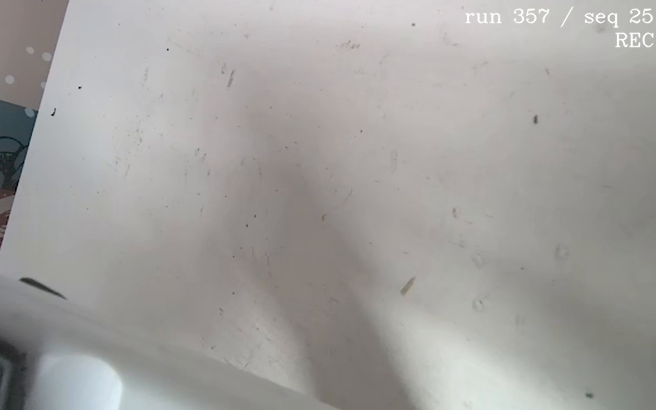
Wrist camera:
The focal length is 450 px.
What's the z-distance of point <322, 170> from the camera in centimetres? Approx. 20.8 centimetres
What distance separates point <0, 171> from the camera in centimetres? Approx. 50.7 centimetres
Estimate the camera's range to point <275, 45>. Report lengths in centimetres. Approx. 24.3 centimetres
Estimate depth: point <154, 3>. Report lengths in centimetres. Approx. 33.4 centimetres
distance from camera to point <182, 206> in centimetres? Approx. 27.5 centimetres
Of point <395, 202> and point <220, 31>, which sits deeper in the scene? Point <220, 31>
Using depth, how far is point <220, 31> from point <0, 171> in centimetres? Approx. 37.3 centimetres
